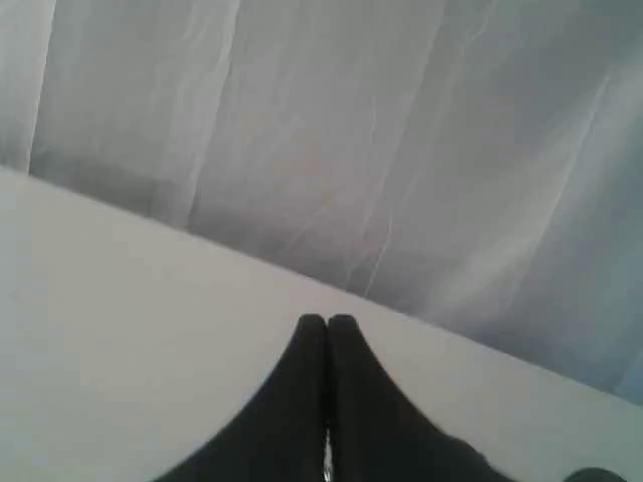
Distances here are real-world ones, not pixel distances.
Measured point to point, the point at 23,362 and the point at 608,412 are 30.0 inches apart.
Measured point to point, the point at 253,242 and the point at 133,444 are 16.1 inches apart.
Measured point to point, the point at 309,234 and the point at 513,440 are 14.5 inches apart.
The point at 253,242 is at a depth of 29.3 inches.
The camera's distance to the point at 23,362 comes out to 15.2 inches.
